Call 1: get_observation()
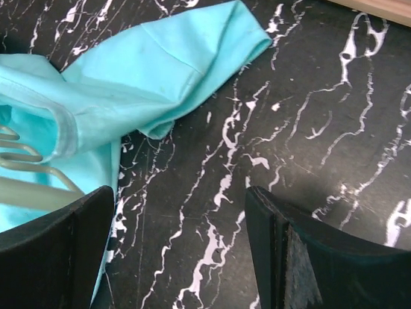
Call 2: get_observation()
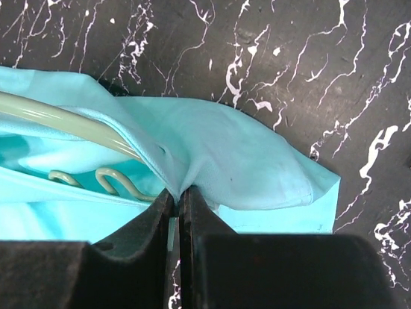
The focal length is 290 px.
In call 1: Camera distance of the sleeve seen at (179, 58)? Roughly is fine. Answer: around 26 cm
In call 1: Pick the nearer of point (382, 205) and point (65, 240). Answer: point (65, 240)
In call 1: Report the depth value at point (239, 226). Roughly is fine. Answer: around 25 cm
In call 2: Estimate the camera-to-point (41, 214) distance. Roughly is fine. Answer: around 30 cm
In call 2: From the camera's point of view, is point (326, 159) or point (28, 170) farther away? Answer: point (326, 159)
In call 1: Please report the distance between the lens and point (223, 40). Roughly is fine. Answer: around 26 cm
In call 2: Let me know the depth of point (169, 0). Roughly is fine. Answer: around 26 cm
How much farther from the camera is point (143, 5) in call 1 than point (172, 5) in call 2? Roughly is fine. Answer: 4 cm
